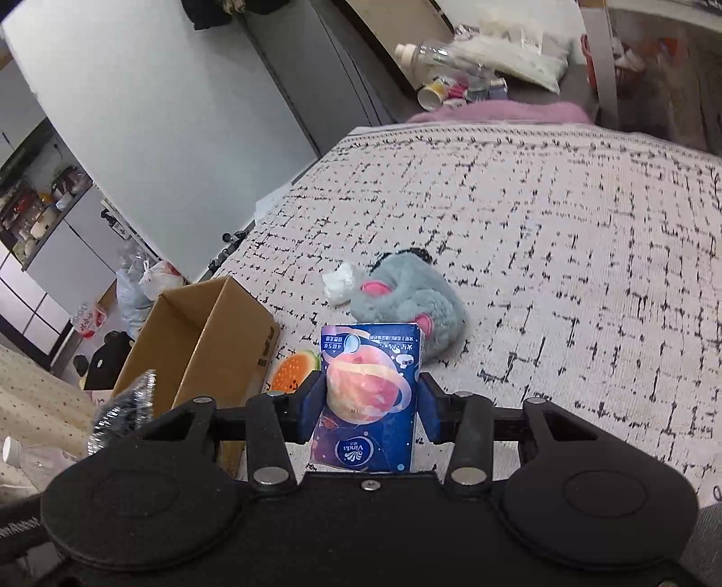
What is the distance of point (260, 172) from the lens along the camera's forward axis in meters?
1.44

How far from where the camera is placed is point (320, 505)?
0.05 m

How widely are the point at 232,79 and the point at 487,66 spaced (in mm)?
1154

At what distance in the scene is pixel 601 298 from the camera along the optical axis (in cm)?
23.0

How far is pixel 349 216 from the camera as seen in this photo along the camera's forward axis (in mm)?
459

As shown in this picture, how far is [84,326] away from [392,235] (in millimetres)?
2385

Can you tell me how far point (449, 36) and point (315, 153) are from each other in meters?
1.03

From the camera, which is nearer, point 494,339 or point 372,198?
point 494,339

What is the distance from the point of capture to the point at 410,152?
49.1 centimetres

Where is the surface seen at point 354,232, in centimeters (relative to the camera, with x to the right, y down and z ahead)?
(-2.2, -8.4, 43.3)

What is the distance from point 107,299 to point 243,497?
2.65m

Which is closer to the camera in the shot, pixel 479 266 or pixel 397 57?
pixel 479 266

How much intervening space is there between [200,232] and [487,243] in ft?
4.40

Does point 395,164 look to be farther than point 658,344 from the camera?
Yes

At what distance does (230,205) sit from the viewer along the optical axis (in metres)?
1.39

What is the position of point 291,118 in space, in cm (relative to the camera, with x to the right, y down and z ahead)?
(-39.3, -88.0, 146.2)

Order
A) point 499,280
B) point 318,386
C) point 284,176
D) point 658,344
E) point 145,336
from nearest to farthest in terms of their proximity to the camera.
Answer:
point 318,386
point 658,344
point 499,280
point 145,336
point 284,176

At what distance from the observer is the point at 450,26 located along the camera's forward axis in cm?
73.6

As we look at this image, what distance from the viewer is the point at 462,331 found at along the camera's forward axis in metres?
0.27

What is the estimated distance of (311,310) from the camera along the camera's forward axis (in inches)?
14.84

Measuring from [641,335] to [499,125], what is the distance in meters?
0.39

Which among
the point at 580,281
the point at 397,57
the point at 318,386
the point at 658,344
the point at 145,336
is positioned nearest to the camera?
the point at 318,386

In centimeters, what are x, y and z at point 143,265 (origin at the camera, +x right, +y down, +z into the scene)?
(-105.0, -14.6, 129.5)
